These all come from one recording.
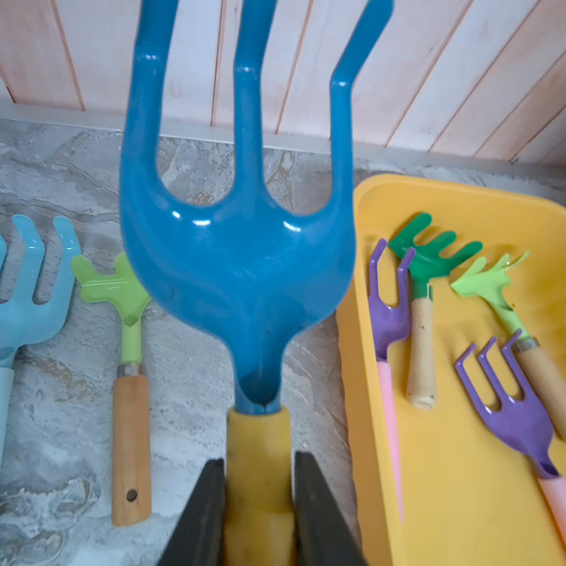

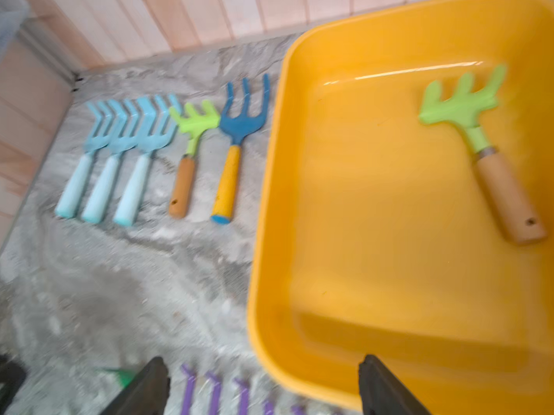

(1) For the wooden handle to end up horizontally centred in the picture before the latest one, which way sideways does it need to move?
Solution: right
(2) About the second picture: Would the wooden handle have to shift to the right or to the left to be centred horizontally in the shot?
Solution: left
